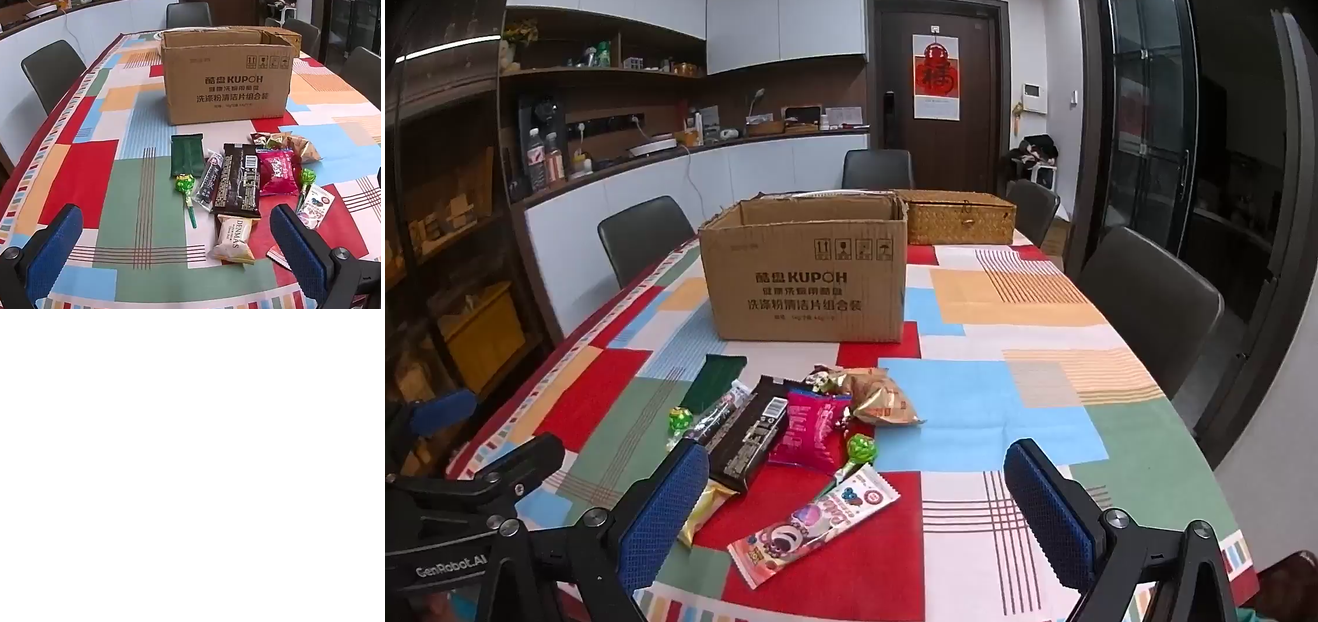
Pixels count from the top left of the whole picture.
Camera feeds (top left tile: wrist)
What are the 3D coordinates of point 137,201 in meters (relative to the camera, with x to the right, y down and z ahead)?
(-0.071, 0.065, 0.299)

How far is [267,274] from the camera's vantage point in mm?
214

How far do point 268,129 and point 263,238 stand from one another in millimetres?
224

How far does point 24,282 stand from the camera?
0.168ft

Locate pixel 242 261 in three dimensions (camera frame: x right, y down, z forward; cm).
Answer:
(5.6, 11.3, 21.7)

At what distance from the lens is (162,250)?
0.244 metres

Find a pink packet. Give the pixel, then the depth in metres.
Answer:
(277, 173), 0.287 metres

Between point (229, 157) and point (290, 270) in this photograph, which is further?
point (229, 157)

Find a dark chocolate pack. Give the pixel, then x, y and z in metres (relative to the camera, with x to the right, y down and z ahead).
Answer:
(239, 182), at (0.065, 0.037, 0.295)

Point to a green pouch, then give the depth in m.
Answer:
(187, 156), 0.350 m

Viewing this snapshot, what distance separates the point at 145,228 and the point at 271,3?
100.52 inches

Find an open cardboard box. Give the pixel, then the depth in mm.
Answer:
(229, 78), 367 mm

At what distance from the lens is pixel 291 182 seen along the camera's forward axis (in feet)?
0.942

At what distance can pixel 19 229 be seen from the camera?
0.812ft

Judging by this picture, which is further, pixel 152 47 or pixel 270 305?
pixel 152 47

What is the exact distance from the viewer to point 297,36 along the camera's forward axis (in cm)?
69.9

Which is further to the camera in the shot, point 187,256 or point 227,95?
point 227,95

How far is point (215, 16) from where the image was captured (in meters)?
2.292

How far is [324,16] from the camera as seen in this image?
1.553 metres

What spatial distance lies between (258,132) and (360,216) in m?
0.216

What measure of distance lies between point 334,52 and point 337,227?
2058 mm
